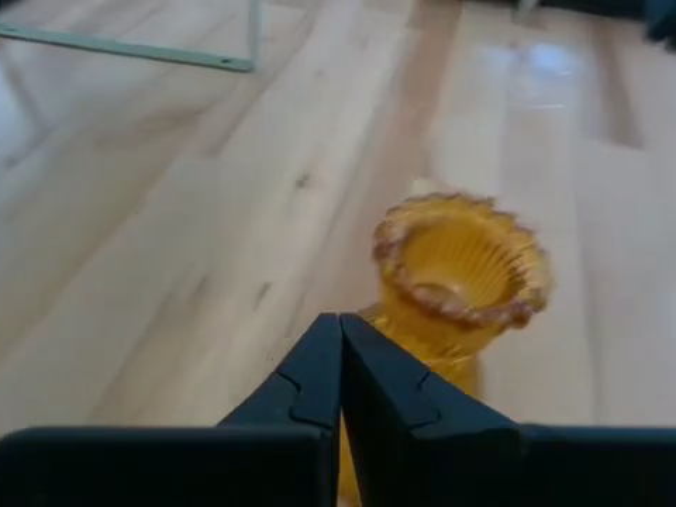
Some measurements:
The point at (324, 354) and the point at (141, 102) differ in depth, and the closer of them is the point at (324, 354).
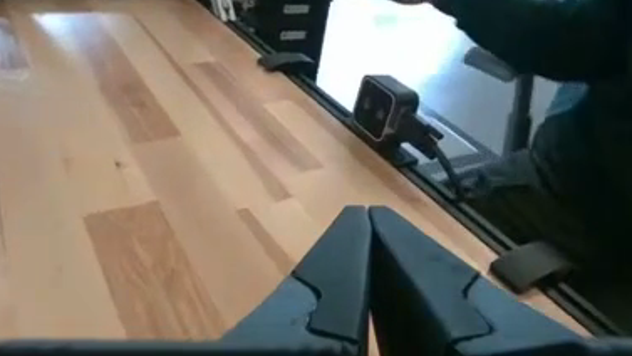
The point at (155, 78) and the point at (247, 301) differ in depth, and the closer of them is the point at (247, 301).
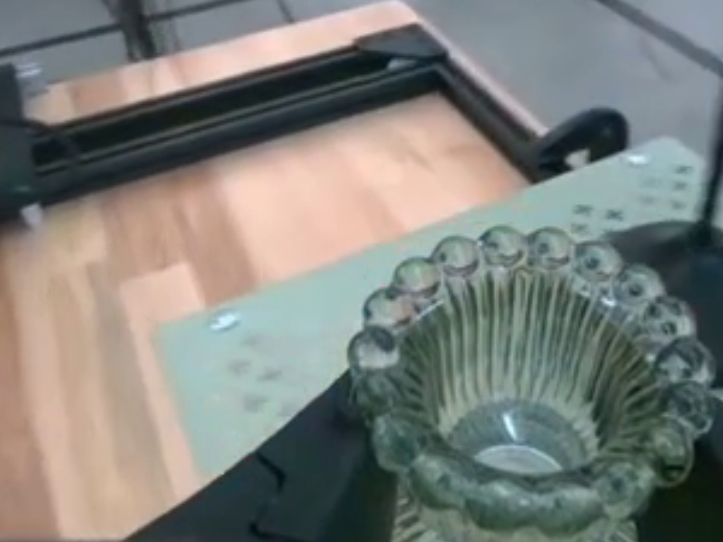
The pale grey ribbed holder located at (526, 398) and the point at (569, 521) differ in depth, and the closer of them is the point at (569, 521).
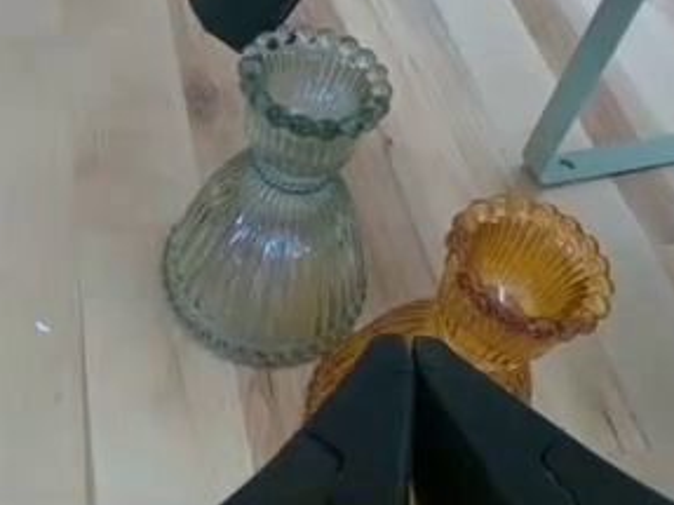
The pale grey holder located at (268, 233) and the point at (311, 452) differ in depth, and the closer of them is the point at (311, 452).
